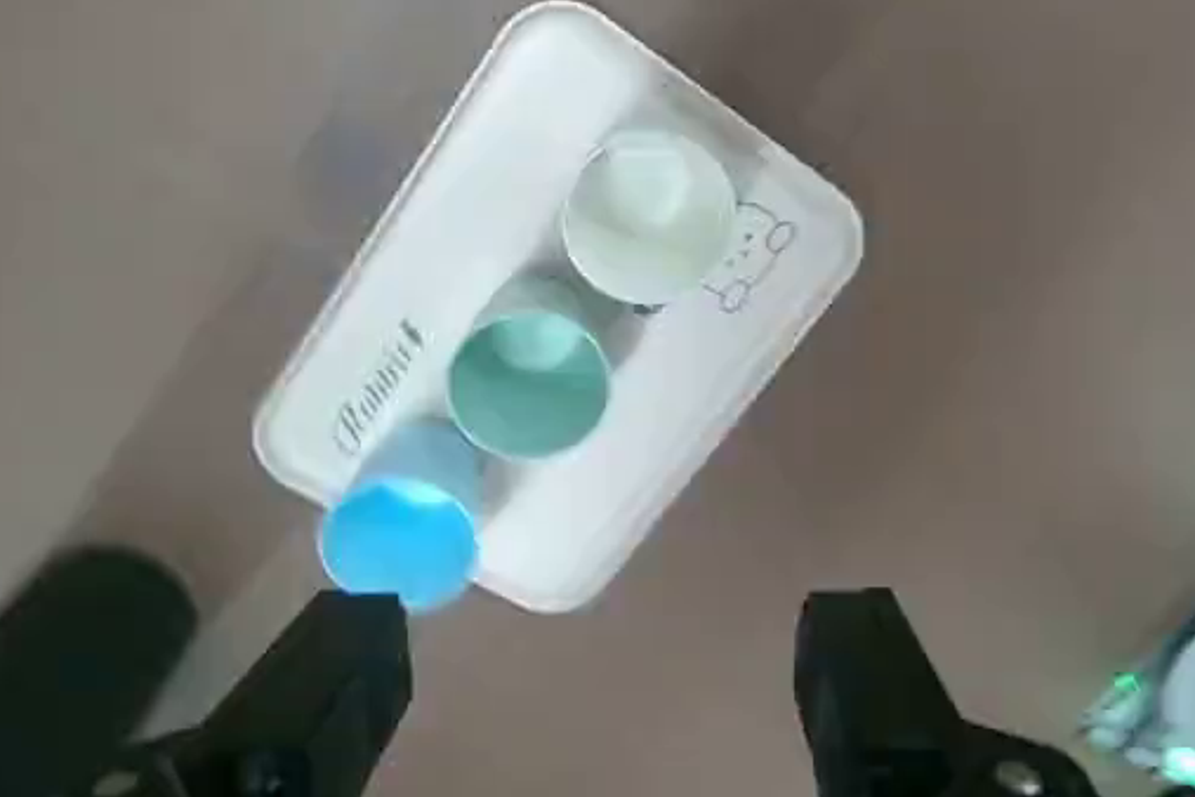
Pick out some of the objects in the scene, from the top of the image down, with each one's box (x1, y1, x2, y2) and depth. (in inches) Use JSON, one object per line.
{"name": "white tray", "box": [255, 0, 863, 613], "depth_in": 18.5}
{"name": "white cup", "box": [561, 130, 738, 307], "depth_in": 17.4}
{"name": "green cup", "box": [448, 278, 610, 460], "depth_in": 19.1}
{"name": "blue cup", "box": [318, 420, 483, 613], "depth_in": 18.3}

